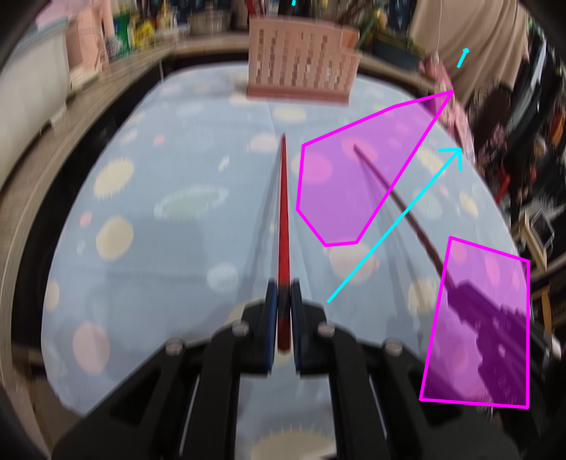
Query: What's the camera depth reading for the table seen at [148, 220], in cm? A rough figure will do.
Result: 18 cm
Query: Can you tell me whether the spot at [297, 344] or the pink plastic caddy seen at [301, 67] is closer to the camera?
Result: the spot at [297, 344]
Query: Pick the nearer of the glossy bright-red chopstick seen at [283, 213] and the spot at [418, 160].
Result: the glossy bright-red chopstick seen at [283, 213]
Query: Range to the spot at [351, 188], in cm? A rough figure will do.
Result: 22 cm
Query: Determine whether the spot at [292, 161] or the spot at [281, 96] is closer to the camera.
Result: the spot at [292, 161]
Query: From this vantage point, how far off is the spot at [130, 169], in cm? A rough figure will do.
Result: 21 cm
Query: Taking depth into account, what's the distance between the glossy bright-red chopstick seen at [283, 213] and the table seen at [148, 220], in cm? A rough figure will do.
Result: 13 cm
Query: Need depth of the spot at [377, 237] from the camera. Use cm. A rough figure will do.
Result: 19 cm
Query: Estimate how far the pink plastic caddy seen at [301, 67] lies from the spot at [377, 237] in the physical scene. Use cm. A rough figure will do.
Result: 28 cm
